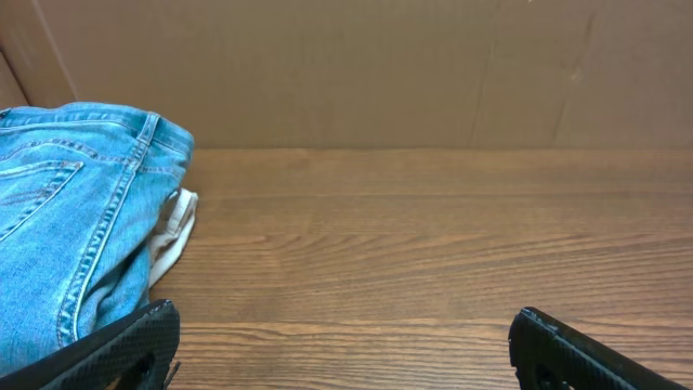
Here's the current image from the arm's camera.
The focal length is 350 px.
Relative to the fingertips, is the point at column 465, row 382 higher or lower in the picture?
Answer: The point at column 465, row 382 is lower in the picture.
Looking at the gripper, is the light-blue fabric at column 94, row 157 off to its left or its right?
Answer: Left!
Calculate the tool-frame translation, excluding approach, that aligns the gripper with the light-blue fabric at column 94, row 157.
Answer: Shift 24.1 centimeters left and 4.1 centimeters down.
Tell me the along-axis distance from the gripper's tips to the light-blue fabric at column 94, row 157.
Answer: 24.3 centimeters from the fingertips.
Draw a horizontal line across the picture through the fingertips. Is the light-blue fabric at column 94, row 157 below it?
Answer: No.
